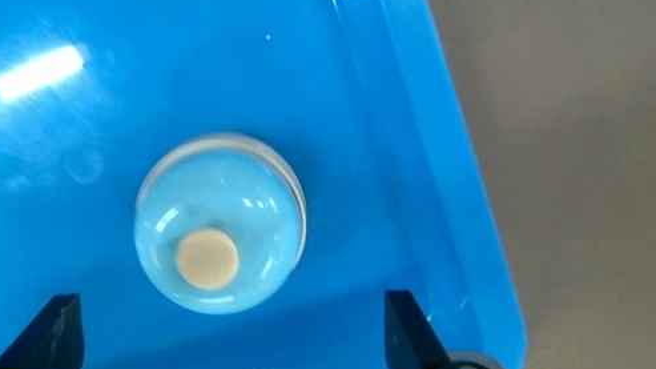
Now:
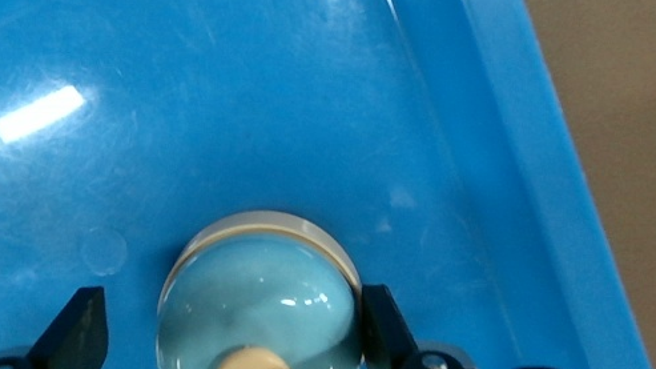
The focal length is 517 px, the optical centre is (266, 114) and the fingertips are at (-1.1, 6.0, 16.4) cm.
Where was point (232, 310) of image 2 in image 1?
[194, 205]
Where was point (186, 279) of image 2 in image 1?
[160, 183]
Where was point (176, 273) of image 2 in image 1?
[151, 178]
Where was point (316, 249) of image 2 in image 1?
[266, 164]
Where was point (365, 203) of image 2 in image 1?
[311, 140]
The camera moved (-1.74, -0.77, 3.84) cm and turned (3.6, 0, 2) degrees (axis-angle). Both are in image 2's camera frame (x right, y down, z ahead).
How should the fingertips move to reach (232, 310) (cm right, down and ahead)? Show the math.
Same point in image 1: (194, 205)
Lens distortion: small
Without the rotation = (194, 205) rotated by (-3.6, 0, -2) degrees = (197, 241)
Parallax in y = 241 − 310 = -69 px
Pixels from centre = 241 − 114 = 127 px
Depth = (focal length × move down − pixels from centre × move ahead) ÷ parallax = (517 × (-0.77) − 127 × 3.84) ÷ (-69) = (-398.09 − 487.68) ÷ (-69) = -885.77 ÷ (-69) = 12.8 cm
Right of the camera = (x − centre x) × depth ÷ focal length = (232 − 266) × 12.8 ÷ 517 = -0.8 cm
Down from the camera = (y − centre y) × depth ÷ focal length = (310 − 114) × 12.8 ÷ 517 = 4.9 cm
Offset = (right, down, depth) − fingertips = (-0.8, 4.9, 12.8) − (-1.1, 6.0, 16.4) = (0.3, -1.1, -3.6) cm
If I closed now, would that point be between the fingertips? maybe
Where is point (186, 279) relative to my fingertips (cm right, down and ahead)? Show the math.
Same point in image 1: (160, 183)
Lens distortion: small
Without the rotation = (160, 183) rotated by (-3.6, 0, -2) degrees = (162, 220)
Parallax in y = 220 − 279 = -59 px
Pixels from centre = 220 − 114 = 106 px
Depth = (focal length × move down − pixels from centre × move ahead) ÷ parallax = (517 × (-0.77) − 106 × 3.84) ÷ (-59) = (-398.09 − 407.04) ÷ (-59) = -805.13 ÷ (-59) = 13.6 cm
Right of the camera = (x − centre x) × depth ÷ focal length = (186 − 266) × 13.6 ÷ 517 = -2.1 cm
Down from the camera = (y − centre y) × depth ÷ focal length = (279 − 114) × 13.6 ÷ 517 = 4.3 cm
Offset = (right, down, depth) − fingertips = (-2.1, 4.3, 13.6) − (-1.1, 6.0, 16.4) = (-1.0, -1.7, -2.8) cm
If I closed now, would that point be between the fingertips? no
